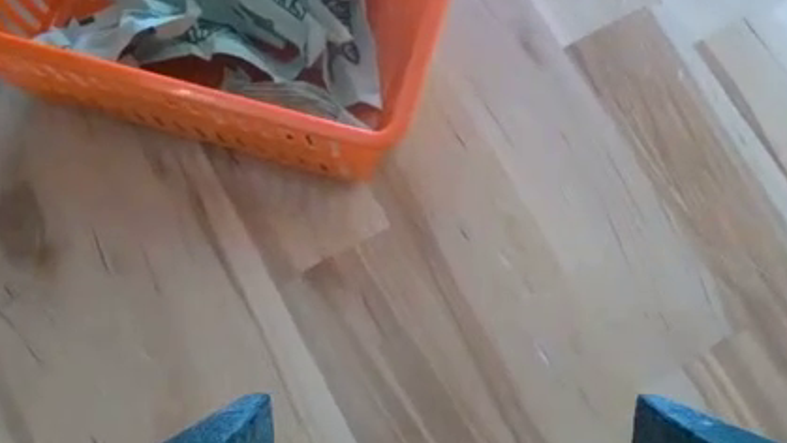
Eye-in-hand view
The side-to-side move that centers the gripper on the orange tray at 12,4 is 14 centimeters left.
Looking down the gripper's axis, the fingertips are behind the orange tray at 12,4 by 13 centimeters.
